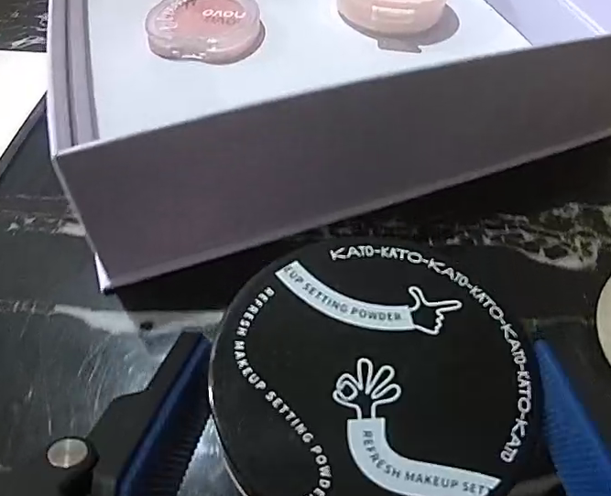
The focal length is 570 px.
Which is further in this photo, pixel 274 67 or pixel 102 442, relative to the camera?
pixel 274 67

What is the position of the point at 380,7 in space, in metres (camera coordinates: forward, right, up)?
(0.239, 0.033, 0.110)

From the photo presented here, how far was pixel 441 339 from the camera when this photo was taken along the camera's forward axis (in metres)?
0.109

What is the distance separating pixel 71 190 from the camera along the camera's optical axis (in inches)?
5.58

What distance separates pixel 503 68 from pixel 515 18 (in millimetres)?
123

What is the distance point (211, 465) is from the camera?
147 mm

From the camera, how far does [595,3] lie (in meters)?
0.205

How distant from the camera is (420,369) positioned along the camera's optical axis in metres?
0.105

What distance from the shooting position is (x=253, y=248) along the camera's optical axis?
189 mm

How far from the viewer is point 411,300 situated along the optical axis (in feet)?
0.377

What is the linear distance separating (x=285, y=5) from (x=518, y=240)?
0.169 meters

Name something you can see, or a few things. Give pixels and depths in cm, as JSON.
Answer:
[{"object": "black-lidded setting powder jar", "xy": [385, 406], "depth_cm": 10.0}, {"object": "open lavender box", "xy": [357, 150], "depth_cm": 17.0}, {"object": "pink compact", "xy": [203, 25], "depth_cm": 24.2}]

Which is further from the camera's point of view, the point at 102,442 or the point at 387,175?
the point at 387,175

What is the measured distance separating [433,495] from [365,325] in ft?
0.120

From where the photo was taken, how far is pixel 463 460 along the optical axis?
0.093m

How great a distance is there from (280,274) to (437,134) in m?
0.089

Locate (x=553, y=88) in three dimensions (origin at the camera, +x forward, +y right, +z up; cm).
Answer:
(18.2, 8.9, 5.7)

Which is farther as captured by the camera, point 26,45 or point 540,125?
point 26,45
